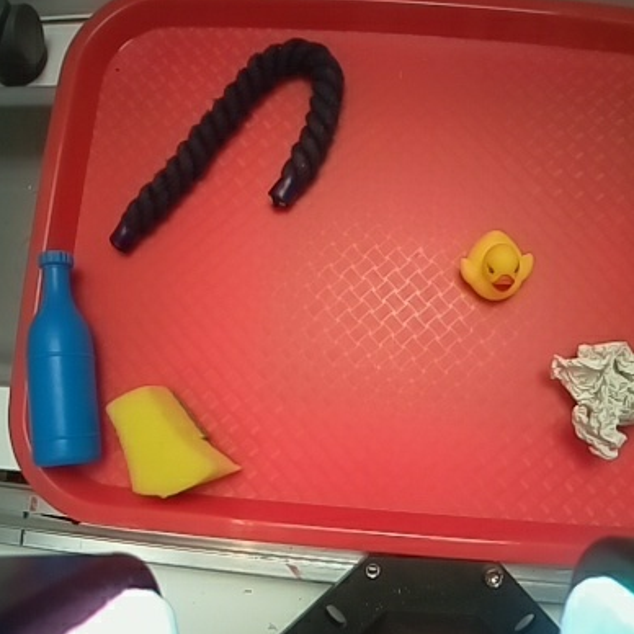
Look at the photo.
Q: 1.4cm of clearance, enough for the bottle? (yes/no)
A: no
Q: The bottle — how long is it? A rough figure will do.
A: 11cm or so.
